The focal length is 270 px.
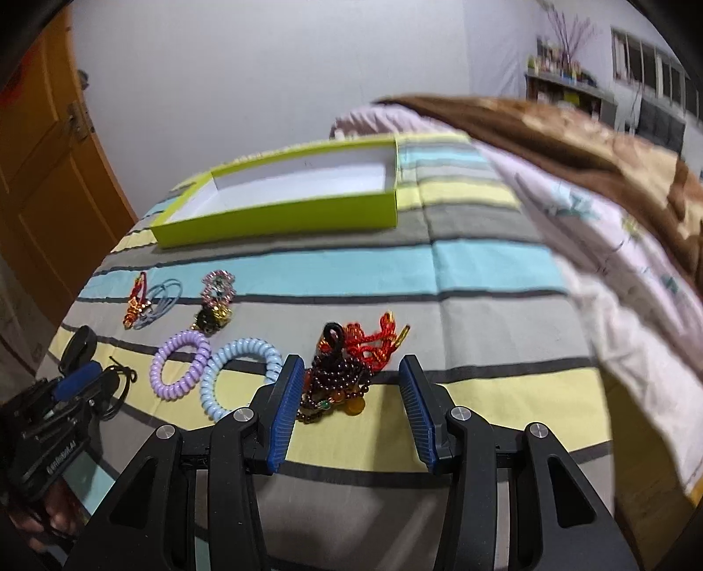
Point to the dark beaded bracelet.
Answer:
[338, 387]

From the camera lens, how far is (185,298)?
20.2 centimetres

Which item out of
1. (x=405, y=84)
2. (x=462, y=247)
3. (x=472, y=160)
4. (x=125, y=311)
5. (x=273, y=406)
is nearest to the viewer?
(x=273, y=406)

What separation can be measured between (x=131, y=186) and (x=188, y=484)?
4.930ft

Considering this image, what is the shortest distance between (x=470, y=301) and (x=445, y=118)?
0.55m

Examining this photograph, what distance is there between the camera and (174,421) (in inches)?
4.96

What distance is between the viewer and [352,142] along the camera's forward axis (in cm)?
29.4

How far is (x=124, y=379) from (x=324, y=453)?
0.17 metres

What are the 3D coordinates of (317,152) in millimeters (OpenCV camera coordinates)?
(-41, -183, 311)

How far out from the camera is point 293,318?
0.17m

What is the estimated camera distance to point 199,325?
0.546 ft

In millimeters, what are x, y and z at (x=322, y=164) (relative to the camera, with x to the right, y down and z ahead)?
(-35, -168, 320)

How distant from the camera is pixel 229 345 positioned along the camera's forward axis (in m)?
0.15

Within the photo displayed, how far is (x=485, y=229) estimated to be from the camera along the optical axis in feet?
0.62

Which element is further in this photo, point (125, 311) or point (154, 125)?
point (154, 125)

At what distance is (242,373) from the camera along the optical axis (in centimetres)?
14.6

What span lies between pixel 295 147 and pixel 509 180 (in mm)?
357

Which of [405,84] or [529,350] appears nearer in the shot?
[529,350]
